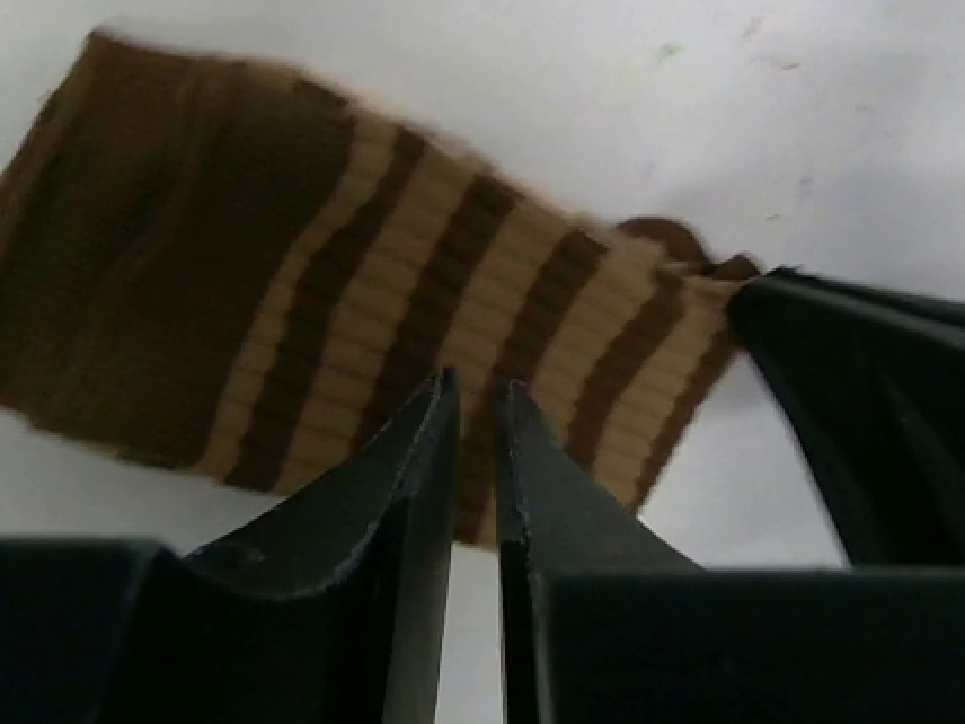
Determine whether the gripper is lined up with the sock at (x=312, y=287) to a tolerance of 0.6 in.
No

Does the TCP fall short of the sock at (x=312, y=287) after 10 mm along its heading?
Yes

